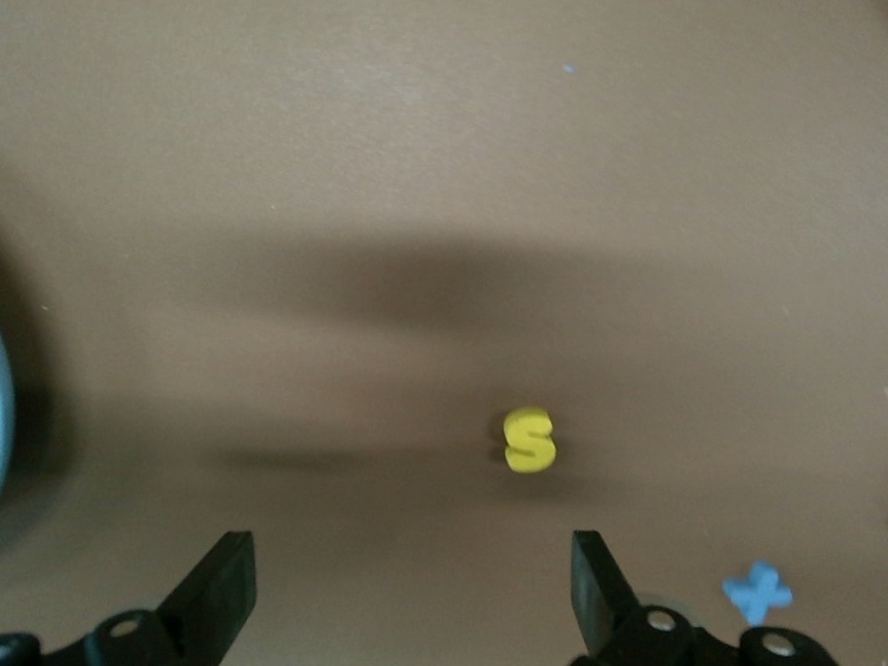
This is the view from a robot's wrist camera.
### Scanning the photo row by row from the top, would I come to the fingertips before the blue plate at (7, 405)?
no

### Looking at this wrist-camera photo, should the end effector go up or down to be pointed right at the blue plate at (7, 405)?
up

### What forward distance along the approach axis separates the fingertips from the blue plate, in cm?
approximately 2.0 centimeters

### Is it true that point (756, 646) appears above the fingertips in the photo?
no

